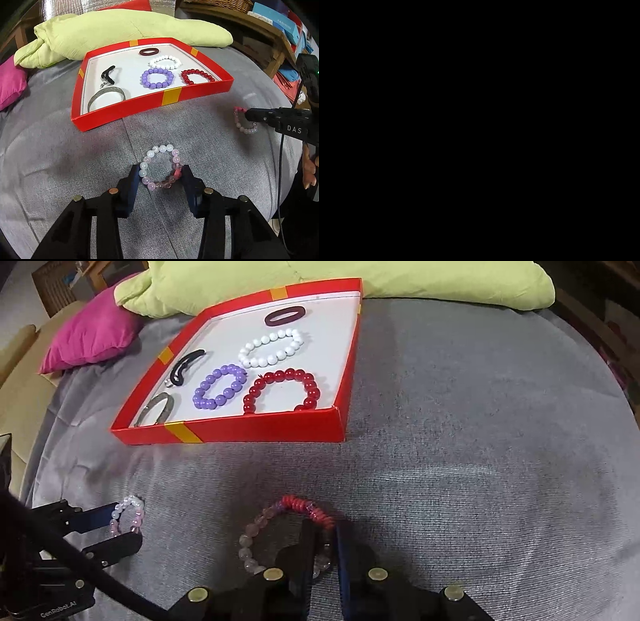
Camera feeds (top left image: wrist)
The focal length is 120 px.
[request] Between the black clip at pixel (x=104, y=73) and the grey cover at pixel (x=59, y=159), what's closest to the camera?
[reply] the grey cover
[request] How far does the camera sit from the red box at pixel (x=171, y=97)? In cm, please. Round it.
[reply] around 16 cm
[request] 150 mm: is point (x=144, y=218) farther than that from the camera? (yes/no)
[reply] no
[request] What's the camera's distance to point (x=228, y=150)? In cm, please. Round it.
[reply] around 14 cm
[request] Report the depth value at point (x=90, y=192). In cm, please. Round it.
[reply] around 11 cm
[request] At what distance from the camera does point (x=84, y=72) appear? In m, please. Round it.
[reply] around 0.20 m
